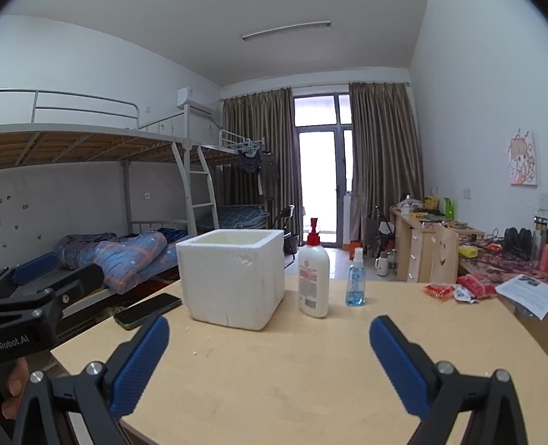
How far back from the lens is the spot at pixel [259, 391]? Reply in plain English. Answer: I'd say 0.26 metres.
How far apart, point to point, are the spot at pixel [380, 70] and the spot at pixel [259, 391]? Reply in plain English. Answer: I'd say 4.35 metres.
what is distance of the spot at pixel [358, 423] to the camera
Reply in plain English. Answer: Looks like 0.19 metres.
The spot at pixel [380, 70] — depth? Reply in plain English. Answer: Its depth is about 3.13 metres.
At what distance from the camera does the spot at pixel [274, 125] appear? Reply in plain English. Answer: The depth is 3.82 metres.
